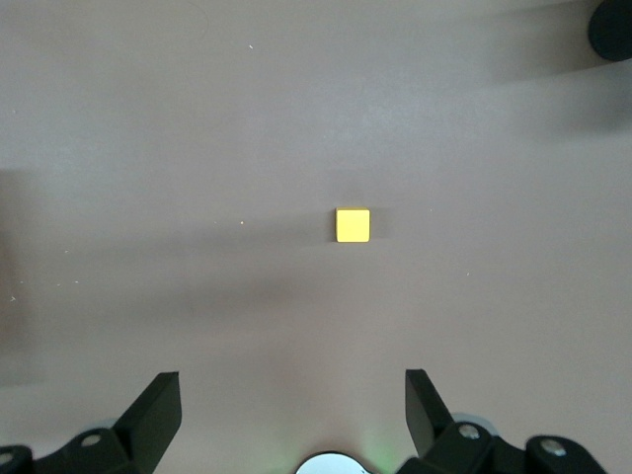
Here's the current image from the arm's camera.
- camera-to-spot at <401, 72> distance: 58.8 cm
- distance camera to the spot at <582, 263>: 64.3 cm
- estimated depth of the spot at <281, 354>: 68.7 cm
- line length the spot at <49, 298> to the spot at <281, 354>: 42.4 cm
